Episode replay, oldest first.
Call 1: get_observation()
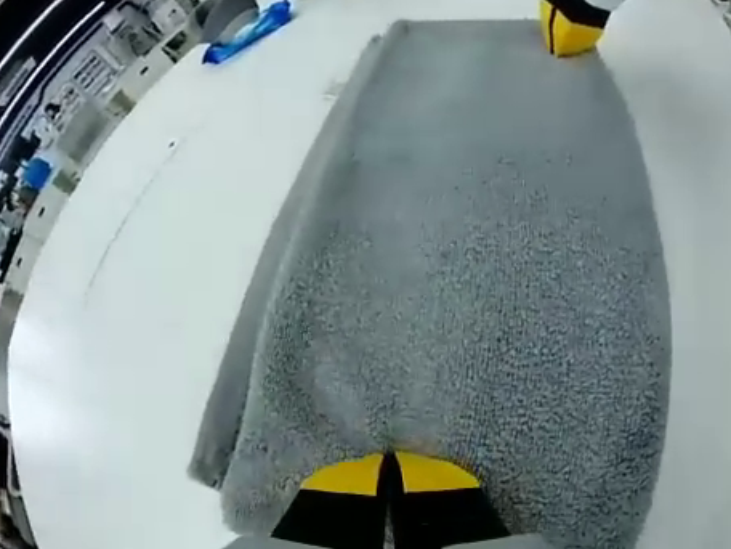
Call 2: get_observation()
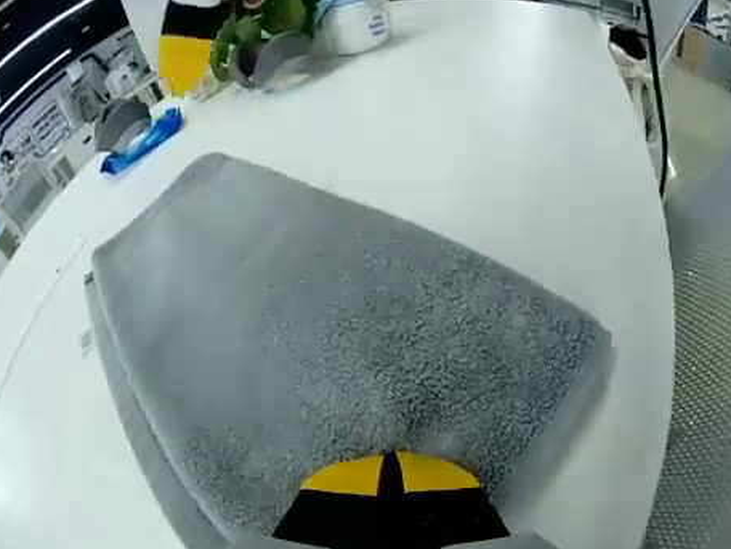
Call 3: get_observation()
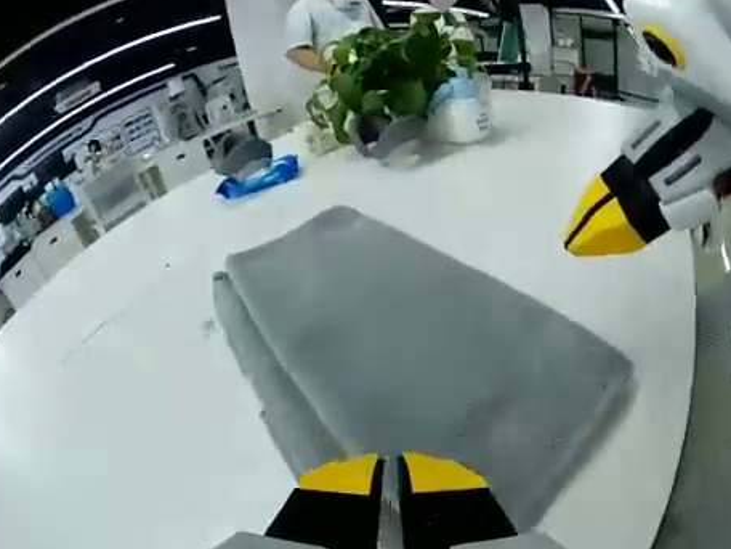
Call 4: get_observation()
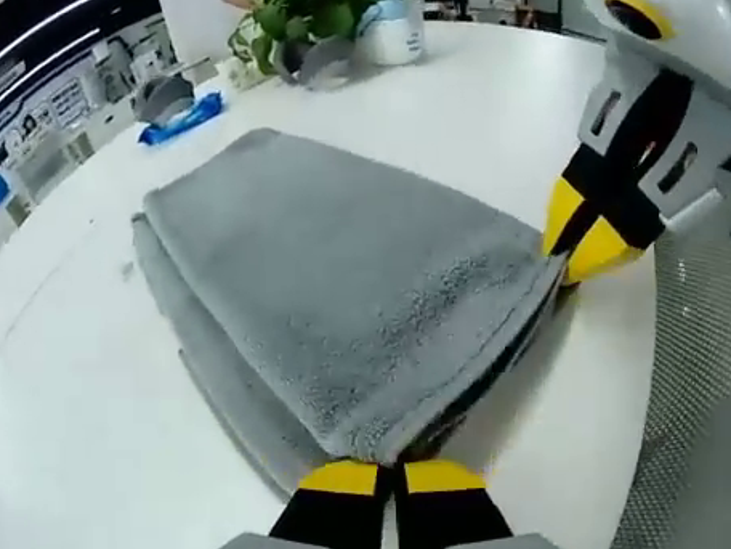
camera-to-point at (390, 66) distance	57 cm.
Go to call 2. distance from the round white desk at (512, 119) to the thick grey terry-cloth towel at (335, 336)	25 cm.
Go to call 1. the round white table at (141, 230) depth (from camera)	29 cm.
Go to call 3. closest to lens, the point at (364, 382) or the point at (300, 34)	The point at (364, 382).
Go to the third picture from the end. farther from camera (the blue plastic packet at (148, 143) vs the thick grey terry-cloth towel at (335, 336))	The blue plastic packet.
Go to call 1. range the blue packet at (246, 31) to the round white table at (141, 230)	38 cm.
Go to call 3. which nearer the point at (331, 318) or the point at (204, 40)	The point at (331, 318).
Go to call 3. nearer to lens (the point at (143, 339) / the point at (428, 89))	The point at (143, 339).
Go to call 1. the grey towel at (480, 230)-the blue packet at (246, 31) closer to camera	The grey towel.
